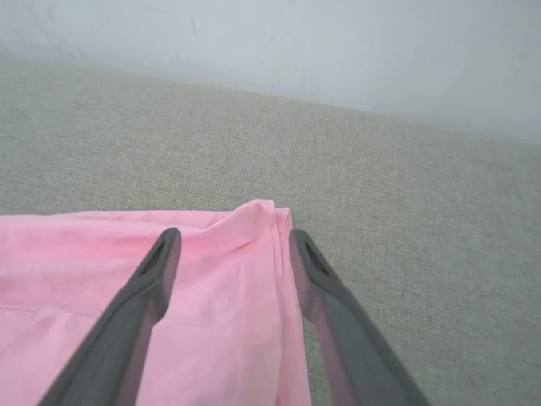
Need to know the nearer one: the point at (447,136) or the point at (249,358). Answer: The point at (249,358)
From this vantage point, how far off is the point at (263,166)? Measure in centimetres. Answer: 22.6cm
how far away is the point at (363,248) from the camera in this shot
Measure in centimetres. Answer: 19.5cm
